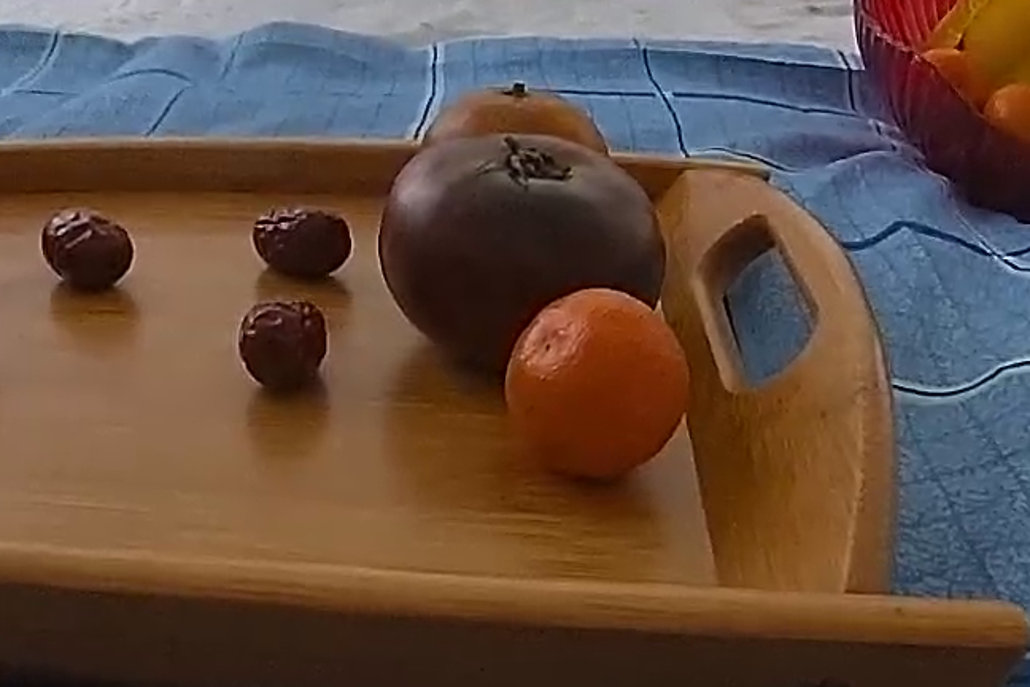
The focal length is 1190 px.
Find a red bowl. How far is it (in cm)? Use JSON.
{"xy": [1021, 178], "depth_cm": 40.7}
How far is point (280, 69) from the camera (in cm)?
57.5
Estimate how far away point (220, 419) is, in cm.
25.0
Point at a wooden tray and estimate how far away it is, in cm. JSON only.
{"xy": [92, 509], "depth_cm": 22.1}
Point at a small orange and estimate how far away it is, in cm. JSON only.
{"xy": [596, 380], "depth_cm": 21.3}
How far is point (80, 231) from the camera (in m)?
0.303
